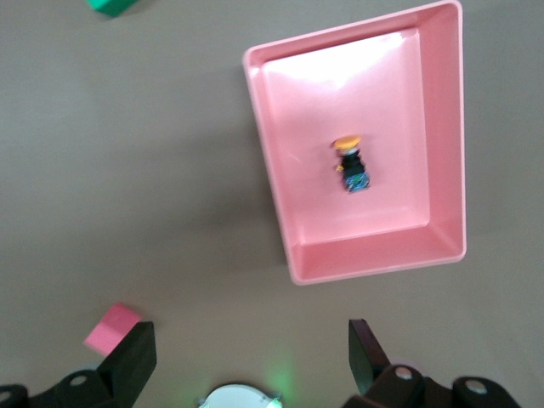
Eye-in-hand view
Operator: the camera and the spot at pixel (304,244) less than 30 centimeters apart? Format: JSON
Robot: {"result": false}
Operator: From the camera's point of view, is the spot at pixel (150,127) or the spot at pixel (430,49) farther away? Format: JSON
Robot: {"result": "spot at pixel (150,127)"}
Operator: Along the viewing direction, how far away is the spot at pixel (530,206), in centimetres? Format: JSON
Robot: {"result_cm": 51.2}
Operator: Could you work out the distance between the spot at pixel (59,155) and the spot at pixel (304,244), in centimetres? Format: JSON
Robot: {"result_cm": 43.1}
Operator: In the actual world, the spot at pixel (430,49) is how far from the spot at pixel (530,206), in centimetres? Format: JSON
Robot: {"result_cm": 30.0}
